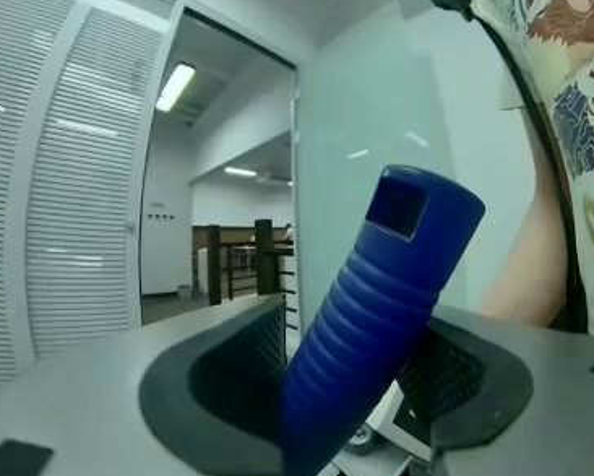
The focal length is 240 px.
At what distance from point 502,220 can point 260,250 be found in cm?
238.6

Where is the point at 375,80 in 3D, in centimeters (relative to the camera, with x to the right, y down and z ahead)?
(44.1, -89.1, 114.9)

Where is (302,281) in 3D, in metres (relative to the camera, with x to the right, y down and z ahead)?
(0.036, 0.300, 1.706)

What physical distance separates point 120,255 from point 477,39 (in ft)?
6.832

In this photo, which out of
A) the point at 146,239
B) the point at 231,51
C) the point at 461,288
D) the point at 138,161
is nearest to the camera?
the point at 138,161

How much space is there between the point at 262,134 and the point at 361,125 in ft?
7.150

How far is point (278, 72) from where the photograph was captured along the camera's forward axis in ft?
9.193

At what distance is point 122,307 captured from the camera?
96.2cm

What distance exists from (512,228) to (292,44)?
196.7 cm

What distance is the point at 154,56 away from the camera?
936mm

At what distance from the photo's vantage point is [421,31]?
1.034 metres

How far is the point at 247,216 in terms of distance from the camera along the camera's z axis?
503.9cm

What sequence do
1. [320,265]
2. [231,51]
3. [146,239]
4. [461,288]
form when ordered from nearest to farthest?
[461,288], [320,265], [231,51], [146,239]

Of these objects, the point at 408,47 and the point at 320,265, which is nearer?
the point at 408,47

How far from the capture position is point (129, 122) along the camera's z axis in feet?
3.031

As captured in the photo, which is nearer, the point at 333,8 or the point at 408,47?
the point at 408,47

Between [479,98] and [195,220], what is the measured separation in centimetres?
509.6

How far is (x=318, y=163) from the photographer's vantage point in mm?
1509

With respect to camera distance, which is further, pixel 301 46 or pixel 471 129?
pixel 301 46

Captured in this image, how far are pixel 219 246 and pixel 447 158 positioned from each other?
3683 mm

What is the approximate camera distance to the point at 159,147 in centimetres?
455.2

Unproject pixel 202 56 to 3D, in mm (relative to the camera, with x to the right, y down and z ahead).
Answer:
(-1502, -2546, 2867)

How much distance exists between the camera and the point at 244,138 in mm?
3396
